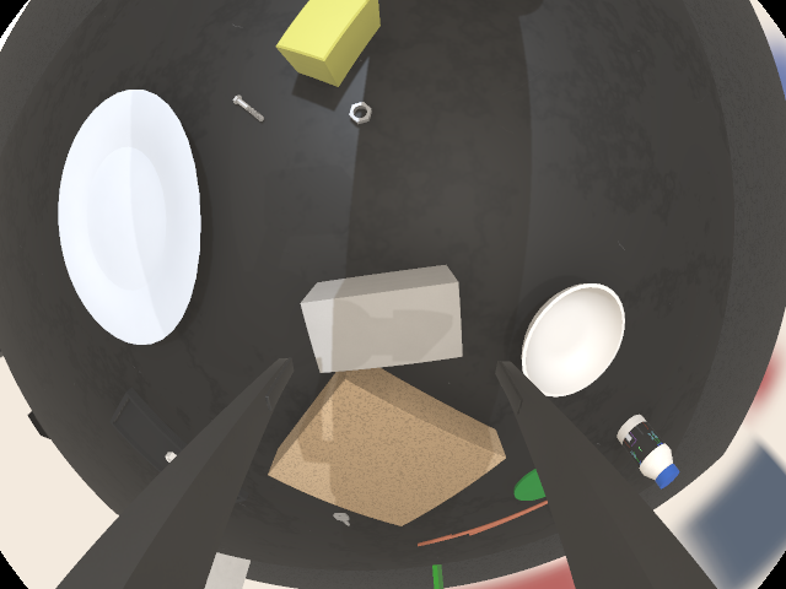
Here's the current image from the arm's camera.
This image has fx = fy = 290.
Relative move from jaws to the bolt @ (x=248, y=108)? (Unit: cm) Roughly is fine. The hand-frame displacement from the fingertips to the bolt @ (x=248, y=108) is 10 cm to the left, 14 cm up and 9 cm forward.
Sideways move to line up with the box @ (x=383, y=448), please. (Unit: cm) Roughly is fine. The lateral shift required before the jaws line up with the box @ (x=383, y=448) is 1 cm to the left.
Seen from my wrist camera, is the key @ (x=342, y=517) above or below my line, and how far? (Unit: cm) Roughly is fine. The up/down move of the end effector in its own frame that lines it up with the key @ (x=342, y=517) is 32 cm down.
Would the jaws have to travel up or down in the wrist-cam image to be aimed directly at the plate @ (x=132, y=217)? Seen from the hand camera, aiming at the plate @ (x=132, y=217) calls for a shift up.
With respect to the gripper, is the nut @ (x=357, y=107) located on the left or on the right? The nut @ (x=357, y=107) lies to the gripper's left.
